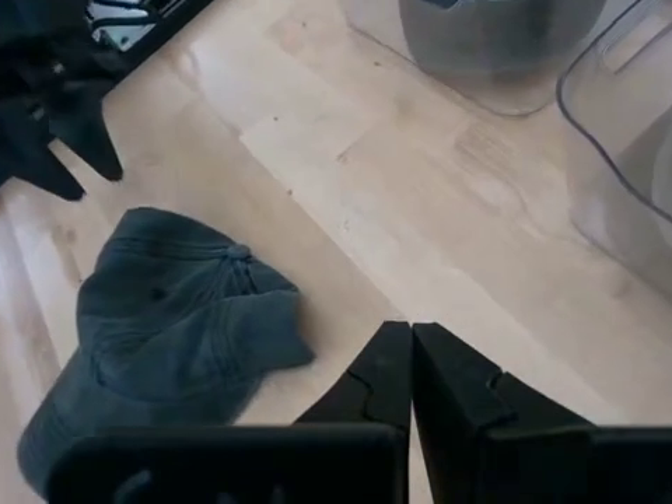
Seen from the camera, the spot at (6, 189) lies at a depth of 0.539 m.
The distance between the lens and the spot at (308, 237) is 0.349 m.
The estimated depth of the spot at (455, 419) from the camera is 0.067 m.
Looking at the spot at (66, 109) and the spot at (524, 58), the one further back is the spot at (66, 109).
Looking through the camera, the spot at (529, 79) is about 0.332 m away.
The spot at (308, 237) lies at a distance from the spot at (378, 67) of about 0.168 m.
The spot at (378, 67) is at a depth of 0.398 m.
The spot at (455, 419) and the spot at (66, 109) are 0.400 m apart.
